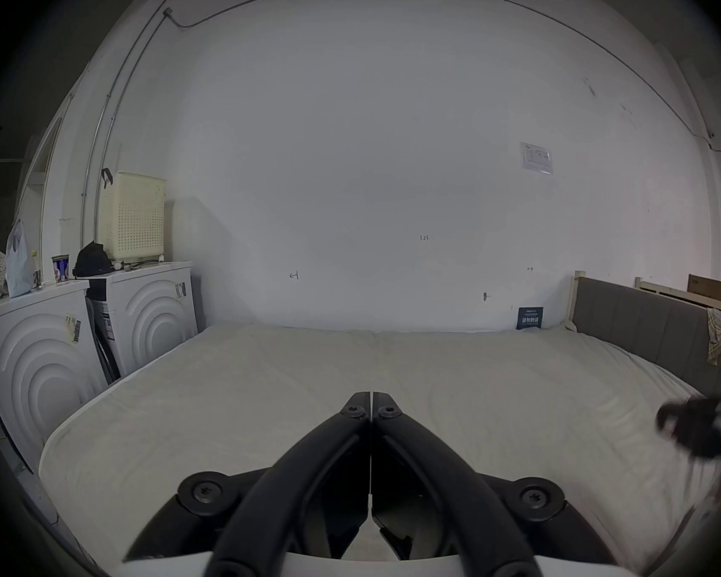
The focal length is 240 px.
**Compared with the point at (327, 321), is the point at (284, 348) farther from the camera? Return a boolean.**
False

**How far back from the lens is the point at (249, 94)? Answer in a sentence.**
The point at (249, 94) lies at roughly 101.8 centimetres from the camera.

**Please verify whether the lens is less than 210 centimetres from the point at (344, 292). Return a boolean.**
True

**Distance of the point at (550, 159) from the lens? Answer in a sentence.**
The point at (550, 159) has a depth from the camera of 94.7 centimetres.

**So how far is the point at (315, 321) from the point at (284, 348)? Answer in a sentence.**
Taking depth into account, the point at (315, 321) and the point at (284, 348) are 33.9 centimetres apart.

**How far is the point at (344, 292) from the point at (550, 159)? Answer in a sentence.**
The 3D distance between the point at (344, 292) and the point at (550, 159) comes to 140.0 centimetres.

